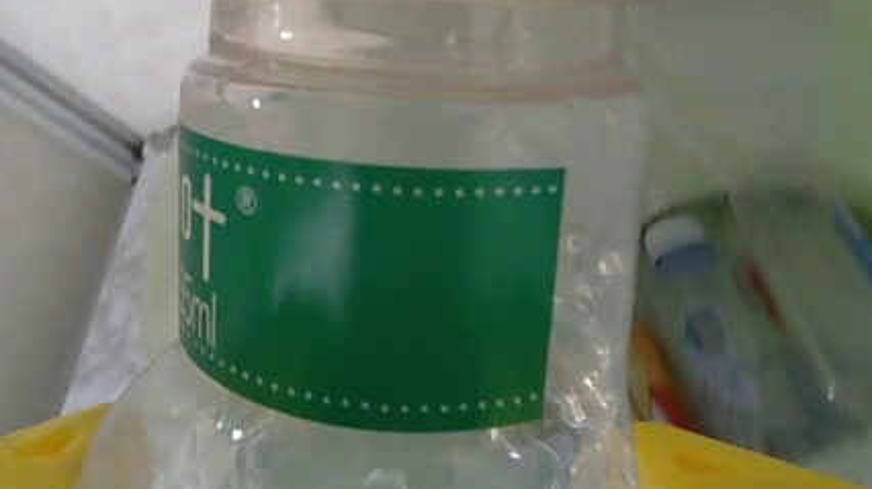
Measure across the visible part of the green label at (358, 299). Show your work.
Actual span ~ 2.5 cm
Edge pixels: (345, 427), (373, 164)
Span in pixels = sqrt((373 - 345)**2 + (427 - 164)**2) = 264 px
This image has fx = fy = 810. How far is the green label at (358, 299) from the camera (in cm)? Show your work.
Distance from the camera = focal length * actual span / span in pixels = 810 * 2.5 / 264 = 7.7 cm
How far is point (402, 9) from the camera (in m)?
0.078
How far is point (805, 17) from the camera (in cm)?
32.1
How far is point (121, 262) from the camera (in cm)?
80.2
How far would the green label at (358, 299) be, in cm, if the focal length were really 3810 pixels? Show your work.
Distance from the camera = focal length * actual span / span in pixels = 3810 * 2.5 / 264 = 36.1 cm
